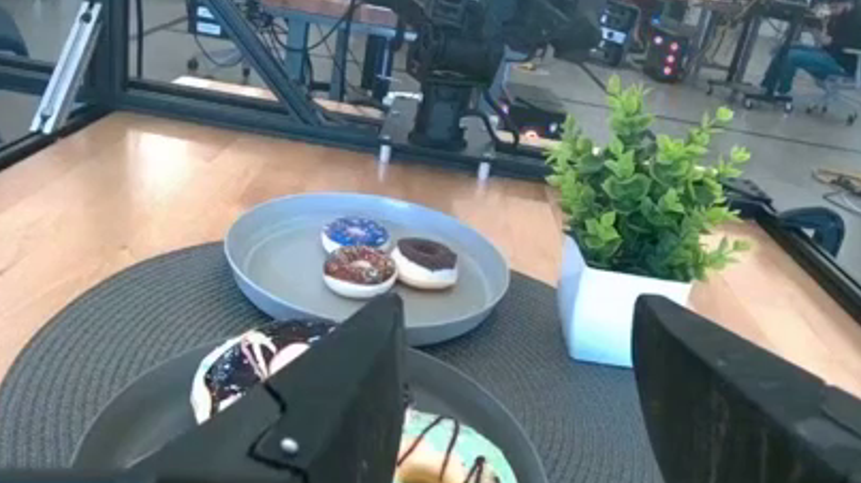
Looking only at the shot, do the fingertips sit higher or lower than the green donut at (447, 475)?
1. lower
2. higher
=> 2. higher
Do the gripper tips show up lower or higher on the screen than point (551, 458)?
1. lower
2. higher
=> 2. higher
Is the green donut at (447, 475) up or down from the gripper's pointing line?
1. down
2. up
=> 1. down
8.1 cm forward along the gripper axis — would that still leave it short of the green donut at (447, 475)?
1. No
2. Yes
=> 2. Yes
